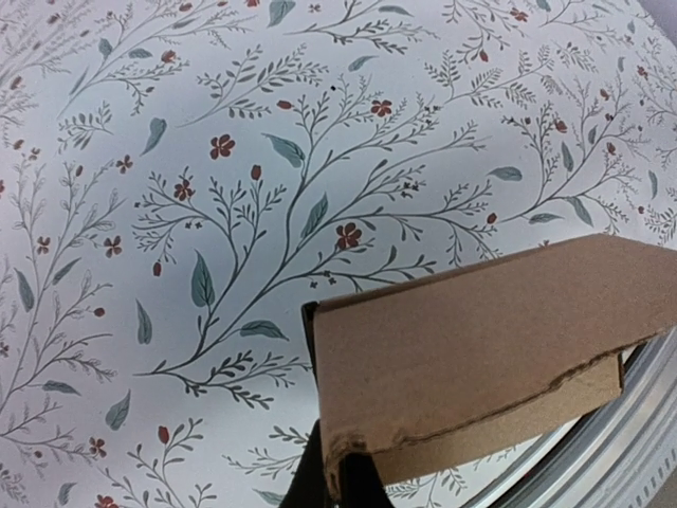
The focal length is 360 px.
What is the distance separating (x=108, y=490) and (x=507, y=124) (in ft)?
1.228

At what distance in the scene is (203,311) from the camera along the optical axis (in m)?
0.195

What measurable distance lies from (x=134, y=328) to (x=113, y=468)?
9.9 centimetres

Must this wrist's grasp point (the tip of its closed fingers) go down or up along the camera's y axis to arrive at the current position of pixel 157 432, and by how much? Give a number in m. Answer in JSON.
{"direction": "down", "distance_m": 0.058}

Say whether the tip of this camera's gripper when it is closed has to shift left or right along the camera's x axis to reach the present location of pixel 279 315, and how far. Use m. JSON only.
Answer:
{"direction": "left", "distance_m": 0.031}

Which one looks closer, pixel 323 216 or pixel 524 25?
pixel 323 216

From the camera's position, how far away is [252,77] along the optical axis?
0.721ft

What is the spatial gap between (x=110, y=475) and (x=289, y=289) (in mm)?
177

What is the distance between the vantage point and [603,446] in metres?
0.193

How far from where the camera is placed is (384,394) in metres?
0.061

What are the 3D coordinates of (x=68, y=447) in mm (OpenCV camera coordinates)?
(-182, 135, 173)

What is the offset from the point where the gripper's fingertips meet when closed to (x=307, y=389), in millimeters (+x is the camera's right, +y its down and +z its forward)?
(-16, 26, 99)

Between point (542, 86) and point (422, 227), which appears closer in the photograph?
point (422, 227)

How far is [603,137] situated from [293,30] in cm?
26.1

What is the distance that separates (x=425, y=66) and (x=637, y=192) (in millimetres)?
207

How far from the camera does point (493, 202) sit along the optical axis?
8.48 inches

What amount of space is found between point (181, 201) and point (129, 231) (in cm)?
3.9

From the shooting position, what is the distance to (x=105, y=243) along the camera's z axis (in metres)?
0.197

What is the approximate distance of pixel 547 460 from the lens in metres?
0.193

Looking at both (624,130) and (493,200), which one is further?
(624,130)

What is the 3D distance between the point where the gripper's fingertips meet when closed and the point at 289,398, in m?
0.106

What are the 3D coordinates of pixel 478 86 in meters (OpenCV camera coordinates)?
(0.104, -0.118, 0.229)

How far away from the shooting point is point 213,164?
0.685 feet

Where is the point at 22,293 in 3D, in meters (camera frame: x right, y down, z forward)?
(-0.221, 0.032, 0.187)

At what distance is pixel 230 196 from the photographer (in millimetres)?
206
